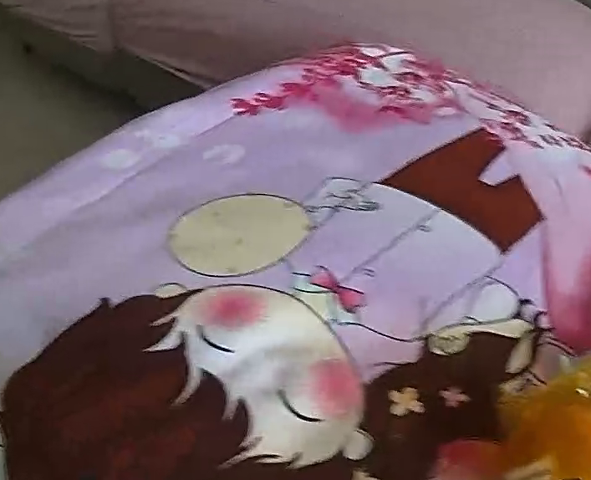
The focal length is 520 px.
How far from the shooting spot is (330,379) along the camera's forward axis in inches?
7.82

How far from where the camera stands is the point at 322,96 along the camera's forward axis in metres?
0.343

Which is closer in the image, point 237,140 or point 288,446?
point 288,446

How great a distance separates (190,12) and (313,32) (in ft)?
0.733

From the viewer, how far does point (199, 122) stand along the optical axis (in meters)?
0.313

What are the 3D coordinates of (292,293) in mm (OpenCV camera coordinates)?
(-1, 23, 221)

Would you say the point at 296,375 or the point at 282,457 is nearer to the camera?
the point at 282,457

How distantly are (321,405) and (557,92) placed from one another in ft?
1.449

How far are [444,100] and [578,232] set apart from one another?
0.477 feet

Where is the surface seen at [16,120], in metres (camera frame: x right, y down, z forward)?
(-0.792, -0.373, 1.297)

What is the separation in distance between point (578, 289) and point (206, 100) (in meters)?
0.252

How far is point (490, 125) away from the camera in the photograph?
1.123 feet

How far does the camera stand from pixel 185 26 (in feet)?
2.242

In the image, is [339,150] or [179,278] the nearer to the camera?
[179,278]

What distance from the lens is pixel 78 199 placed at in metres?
0.263

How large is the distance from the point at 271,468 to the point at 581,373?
0.386 feet

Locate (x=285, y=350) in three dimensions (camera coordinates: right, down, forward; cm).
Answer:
(-0.4, 4.5, 20.5)

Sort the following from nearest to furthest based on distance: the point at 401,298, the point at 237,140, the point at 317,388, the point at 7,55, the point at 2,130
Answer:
the point at 317,388
the point at 401,298
the point at 237,140
the point at 2,130
the point at 7,55

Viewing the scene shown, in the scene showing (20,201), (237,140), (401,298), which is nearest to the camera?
(401,298)

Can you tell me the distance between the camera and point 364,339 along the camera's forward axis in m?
0.211

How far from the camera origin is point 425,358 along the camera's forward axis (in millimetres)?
207

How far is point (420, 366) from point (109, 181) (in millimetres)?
190

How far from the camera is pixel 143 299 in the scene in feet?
0.713
